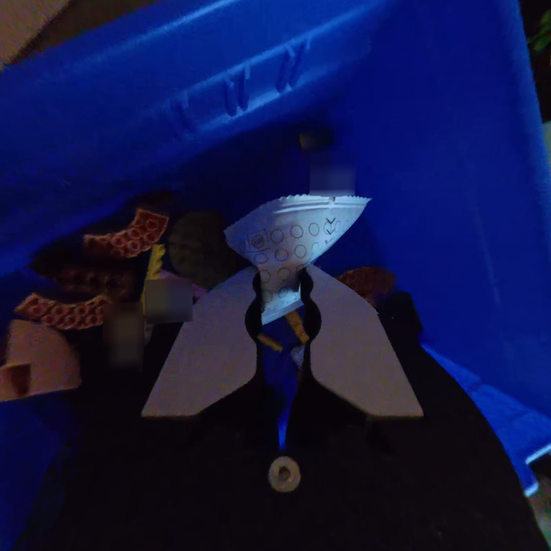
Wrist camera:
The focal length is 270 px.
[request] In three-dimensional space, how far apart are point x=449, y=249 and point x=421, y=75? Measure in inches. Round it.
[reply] About 3 inches.
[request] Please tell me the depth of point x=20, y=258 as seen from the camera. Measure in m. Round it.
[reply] About 0.15 meters.
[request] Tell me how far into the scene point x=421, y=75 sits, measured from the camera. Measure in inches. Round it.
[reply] About 4 inches.
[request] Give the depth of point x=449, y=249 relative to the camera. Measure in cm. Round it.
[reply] About 14 centimeters.
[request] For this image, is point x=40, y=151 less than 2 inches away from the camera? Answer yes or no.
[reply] No.
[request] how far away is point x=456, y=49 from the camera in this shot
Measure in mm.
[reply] About 92 millimeters.
